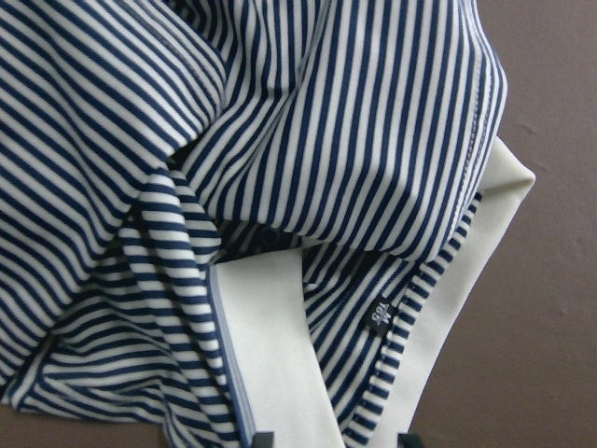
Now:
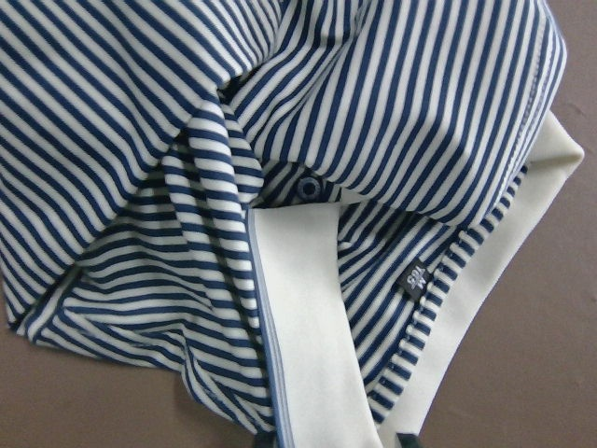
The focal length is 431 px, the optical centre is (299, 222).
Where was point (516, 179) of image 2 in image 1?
[470, 208]
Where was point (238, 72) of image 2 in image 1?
[182, 143]
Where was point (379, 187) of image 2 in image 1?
[334, 232]
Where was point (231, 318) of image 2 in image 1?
[200, 378]
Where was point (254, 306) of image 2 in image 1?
[219, 365]
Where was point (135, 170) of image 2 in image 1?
[93, 245]
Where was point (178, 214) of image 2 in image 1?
[139, 282]
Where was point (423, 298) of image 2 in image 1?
[390, 332]
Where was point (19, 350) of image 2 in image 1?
[4, 418]
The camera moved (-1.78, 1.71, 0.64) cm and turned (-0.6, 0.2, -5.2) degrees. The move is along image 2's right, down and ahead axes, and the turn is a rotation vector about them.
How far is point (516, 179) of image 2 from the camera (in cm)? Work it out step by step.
Same point in image 1: (470, 208)
Lens distortion: small
Corrected for the turn = (470, 208) rotated by (0.6, -0.2, 5.2) degrees = (469, 219)
Shift in x = 469 - 516 = -47 px
Pixels from centre = 469 - 299 = 170 px
Depth = (focal length * move right - pixels from centre * move ahead) / shift = (431 * (-1.78) - 170 * 0.64) / (-47) = (-767.18 - 108.8) / (-47) = -875.98 / (-47) = 18.6 cm
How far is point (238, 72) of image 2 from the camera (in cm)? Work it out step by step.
Same point in image 1: (182, 143)
Lens distortion: small
Corrected for the turn = (182, 143) rotated by (0.6, -0.2, 5.2) degrees = (188, 128)
Shift in y = 128 - 72 = 56 px
Pixels from centre = 128 - 222 = -94 px
Depth = (focal length * move down - pixels from centre * move ahead) / shift = (431 * 1.71 - (-94) * 0.64) / 56 = (737.01 - (-60.16)) / 56 = 797.17 / 56 = 14.2 cm
